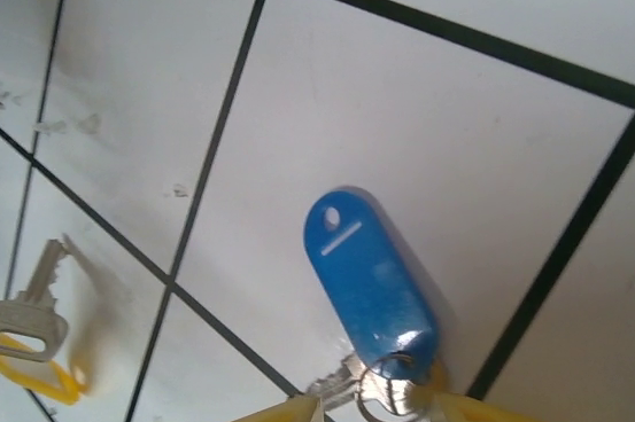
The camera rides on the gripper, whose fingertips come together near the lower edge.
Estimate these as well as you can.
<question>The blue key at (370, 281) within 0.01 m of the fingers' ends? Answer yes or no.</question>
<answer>no</answer>
